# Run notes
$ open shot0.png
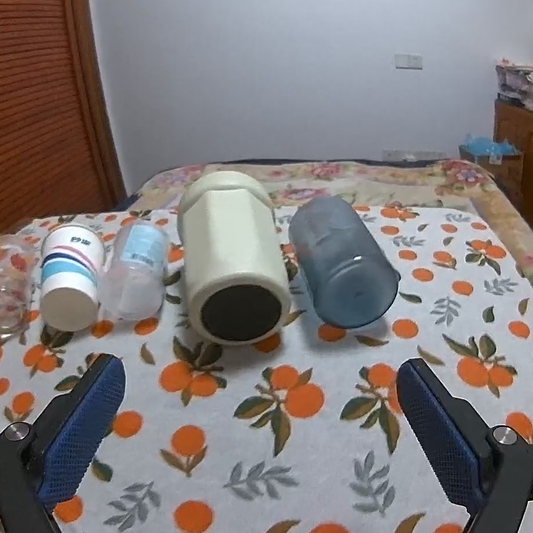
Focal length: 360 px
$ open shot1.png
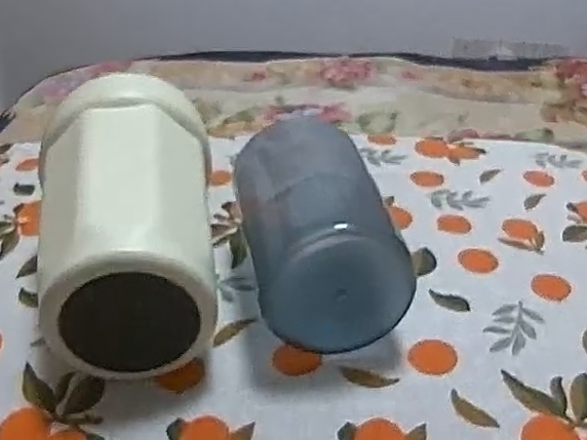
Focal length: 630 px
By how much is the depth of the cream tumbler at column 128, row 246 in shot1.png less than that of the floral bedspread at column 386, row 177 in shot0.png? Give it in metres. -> 1.019 metres
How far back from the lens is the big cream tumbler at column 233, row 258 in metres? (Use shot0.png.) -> 0.223 metres
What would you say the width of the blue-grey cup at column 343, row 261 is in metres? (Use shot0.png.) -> 0.060 metres
